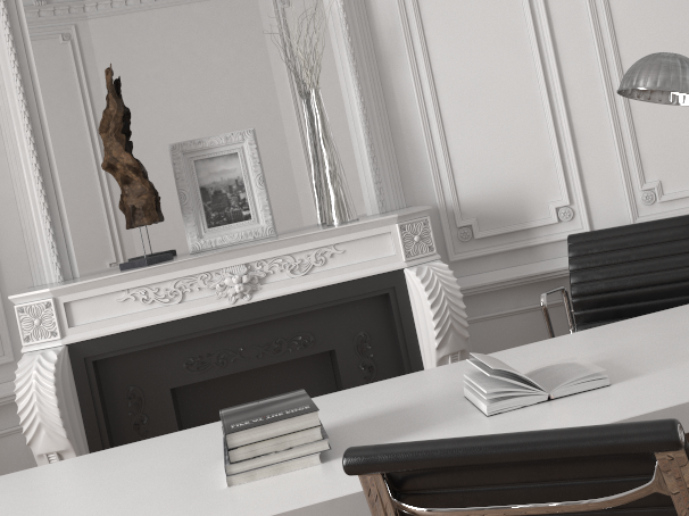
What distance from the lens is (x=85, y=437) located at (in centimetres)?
358

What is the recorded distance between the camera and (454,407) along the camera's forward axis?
7.44 ft

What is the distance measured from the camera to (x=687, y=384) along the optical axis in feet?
6.61

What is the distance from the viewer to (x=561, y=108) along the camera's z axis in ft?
13.0

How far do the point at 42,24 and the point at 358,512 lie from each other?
2.70 metres

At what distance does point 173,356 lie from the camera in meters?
3.73

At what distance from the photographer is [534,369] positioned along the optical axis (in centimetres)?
234

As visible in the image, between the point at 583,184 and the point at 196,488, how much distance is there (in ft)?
7.93

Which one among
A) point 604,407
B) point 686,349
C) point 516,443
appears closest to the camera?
point 516,443

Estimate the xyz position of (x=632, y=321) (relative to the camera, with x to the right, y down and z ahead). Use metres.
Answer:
(0.81, 0.18, 2.78)

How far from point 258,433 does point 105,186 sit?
2.11m

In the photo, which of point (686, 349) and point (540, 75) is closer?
point (686, 349)

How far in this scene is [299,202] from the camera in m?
4.02

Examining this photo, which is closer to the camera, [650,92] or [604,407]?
[604,407]

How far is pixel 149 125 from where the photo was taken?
3.93m

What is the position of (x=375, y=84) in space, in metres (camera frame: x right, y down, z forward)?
(0.13, -0.71, 4.05)

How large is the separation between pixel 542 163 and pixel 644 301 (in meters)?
0.72

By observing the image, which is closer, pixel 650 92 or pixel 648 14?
pixel 650 92

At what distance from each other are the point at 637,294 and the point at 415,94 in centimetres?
119

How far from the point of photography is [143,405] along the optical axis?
3.72m

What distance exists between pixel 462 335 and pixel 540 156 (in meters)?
0.86

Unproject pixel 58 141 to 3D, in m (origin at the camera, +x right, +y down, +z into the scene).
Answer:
(-1.08, -0.45, 3.89)

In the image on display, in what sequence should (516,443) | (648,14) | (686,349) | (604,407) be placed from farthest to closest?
(648,14) → (686,349) → (604,407) → (516,443)
